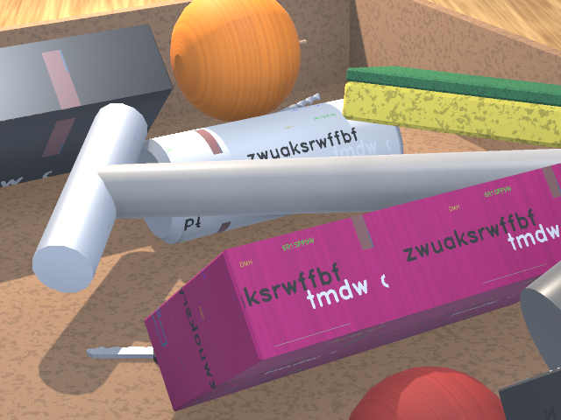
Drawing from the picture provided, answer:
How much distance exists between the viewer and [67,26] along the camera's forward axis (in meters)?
0.730

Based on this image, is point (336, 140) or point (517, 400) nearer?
point (517, 400)

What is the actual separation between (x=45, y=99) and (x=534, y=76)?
26.2 cm

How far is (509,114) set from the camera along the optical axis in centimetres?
55.5

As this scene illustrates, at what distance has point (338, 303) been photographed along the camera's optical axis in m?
0.417

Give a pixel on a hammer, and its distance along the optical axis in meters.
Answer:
(235, 188), 0.548 meters

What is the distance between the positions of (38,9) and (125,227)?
452mm

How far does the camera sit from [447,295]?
434mm

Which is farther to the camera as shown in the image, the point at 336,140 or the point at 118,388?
the point at 336,140

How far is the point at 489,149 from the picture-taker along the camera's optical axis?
724 millimetres

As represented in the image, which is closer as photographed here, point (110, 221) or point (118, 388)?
point (118, 388)

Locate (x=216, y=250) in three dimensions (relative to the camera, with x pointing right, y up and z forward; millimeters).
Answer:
(-31, -20, 612)

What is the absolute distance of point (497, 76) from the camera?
703mm

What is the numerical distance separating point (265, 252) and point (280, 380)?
106mm

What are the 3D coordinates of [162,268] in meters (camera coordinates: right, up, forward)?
(-0.056, -0.028, 0.595)

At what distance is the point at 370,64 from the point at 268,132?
21.8 cm

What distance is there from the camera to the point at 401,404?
0.385 m

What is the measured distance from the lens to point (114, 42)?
2.120 ft
